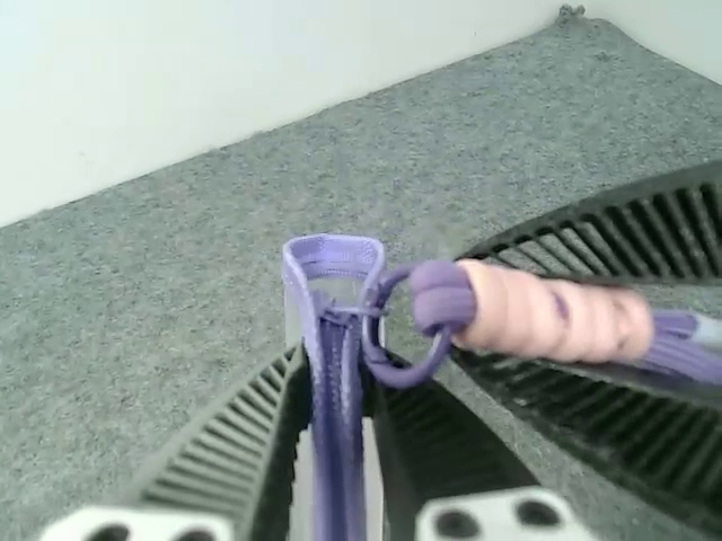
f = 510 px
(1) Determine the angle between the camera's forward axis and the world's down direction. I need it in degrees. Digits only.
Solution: 40
